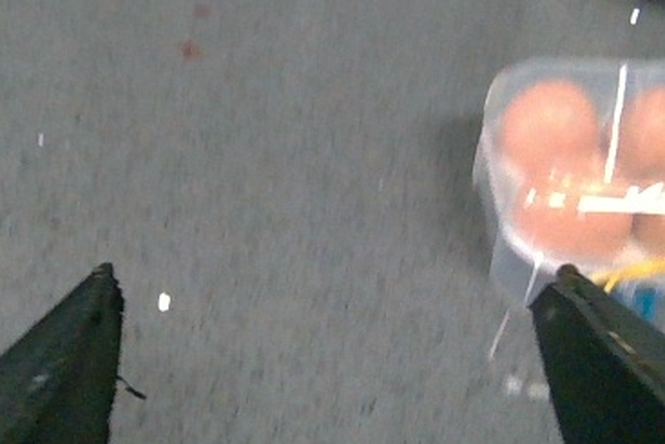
What's the lateral misalignment of the egg @ column 548, row 120 relative to the jaws, in m? Reply in plain English.
Just about 0.107 m to the right.

Please report the distance between the lens and the box @ column 624, row 173. Give it in m. Reply in plain English.
The camera is 0.277 m from the box @ column 624, row 173.

lateral offset of the box @ column 624, row 173 from the gripper fingers, in m? Reply in plain English.
My estimate is 0.131 m to the right.

Along the approach direction, how far is the egg @ column 548, row 120 past the fingertips, in m? Reply in plain English.
That'd be 0.181 m.

